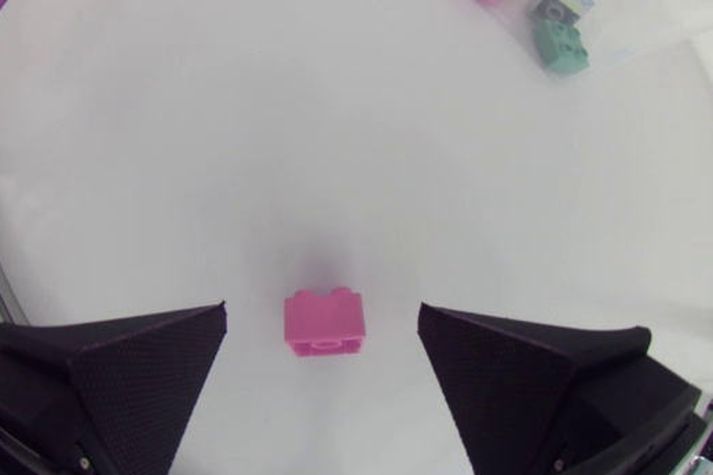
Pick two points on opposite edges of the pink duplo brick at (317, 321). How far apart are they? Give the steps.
True span ≈ 2.9 cm
Edges: (285, 324), (362, 319)
Span in pixels = sqrt((362 - 285)^2 + (324 - 319)^2) = 77 px
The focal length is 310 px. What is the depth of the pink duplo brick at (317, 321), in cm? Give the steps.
Depth = focal length * true span / span in pixels = 310 * 2.9 / 77 = 11.7 cm
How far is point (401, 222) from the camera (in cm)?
15.1
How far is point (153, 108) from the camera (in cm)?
15.3
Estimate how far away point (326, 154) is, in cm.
15.1
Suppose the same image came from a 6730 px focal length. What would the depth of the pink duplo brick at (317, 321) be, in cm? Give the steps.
Depth = focal length * true span / span in pixels = 6730 * 2.9 / 77 = 253.5 cm
